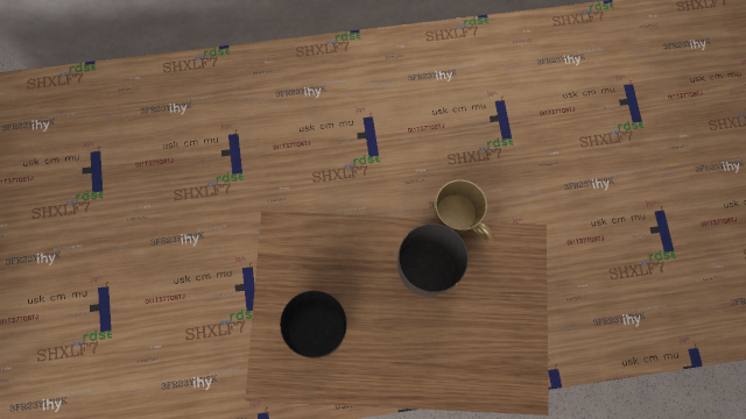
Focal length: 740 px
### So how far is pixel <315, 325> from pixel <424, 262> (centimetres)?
17.5 cm.

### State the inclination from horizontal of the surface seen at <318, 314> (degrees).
0 degrees.

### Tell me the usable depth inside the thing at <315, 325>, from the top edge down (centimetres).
8.3 cm.

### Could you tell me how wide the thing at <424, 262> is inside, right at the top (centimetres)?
8.9 cm.

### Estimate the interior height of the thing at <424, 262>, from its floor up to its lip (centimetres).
7.8 cm.

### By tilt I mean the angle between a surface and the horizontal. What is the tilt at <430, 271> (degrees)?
0 degrees.

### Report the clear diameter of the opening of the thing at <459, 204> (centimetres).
6.7 cm.

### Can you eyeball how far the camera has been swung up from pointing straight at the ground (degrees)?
14 degrees.

